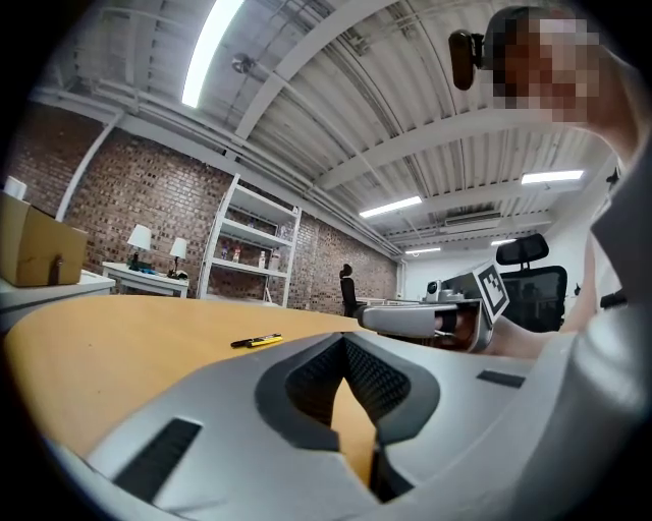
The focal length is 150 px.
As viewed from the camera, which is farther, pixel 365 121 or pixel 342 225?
pixel 342 225

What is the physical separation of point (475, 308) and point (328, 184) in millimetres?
2711

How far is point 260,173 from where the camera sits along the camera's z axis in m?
2.22

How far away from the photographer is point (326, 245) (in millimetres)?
3240

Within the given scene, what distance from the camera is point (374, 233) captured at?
418.7 centimetres

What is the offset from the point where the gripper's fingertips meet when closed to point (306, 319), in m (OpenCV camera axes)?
(-0.141, 0.227, 0.532)

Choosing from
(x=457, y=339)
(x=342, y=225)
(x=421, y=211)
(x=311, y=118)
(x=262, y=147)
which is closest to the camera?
(x=457, y=339)

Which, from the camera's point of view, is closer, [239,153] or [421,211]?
[239,153]

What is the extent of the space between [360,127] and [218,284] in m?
2.79

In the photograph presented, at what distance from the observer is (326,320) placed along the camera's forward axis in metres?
0.66

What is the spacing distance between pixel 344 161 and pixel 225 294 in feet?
8.70

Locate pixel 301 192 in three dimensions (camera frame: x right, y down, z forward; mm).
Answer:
(-632, -1115, 2599)

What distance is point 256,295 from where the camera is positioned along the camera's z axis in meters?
2.05

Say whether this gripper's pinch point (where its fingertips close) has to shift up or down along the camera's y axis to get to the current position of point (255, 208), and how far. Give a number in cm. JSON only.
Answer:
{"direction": "up", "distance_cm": 68.7}

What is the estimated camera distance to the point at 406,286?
16.830 feet

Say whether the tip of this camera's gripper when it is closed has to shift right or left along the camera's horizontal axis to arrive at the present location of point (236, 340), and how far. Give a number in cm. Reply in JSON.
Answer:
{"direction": "left", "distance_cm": 23.0}

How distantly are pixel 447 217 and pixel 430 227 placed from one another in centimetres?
59.6

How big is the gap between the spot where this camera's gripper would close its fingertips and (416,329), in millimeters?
74

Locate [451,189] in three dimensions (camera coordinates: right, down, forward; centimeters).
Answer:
(234.4, -133.8, 257.9)

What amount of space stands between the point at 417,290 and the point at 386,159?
174.50 inches

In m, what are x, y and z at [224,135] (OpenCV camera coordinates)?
(-1.484, -1.589, 1.468)

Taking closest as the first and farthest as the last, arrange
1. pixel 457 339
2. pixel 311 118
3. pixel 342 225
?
pixel 457 339
pixel 311 118
pixel 342 225

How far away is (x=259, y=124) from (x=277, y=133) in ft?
0.96

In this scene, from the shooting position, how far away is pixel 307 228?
9.527 ft

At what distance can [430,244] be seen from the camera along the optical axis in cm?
475.8

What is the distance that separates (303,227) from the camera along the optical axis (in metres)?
2.83

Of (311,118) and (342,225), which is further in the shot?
(342,225)
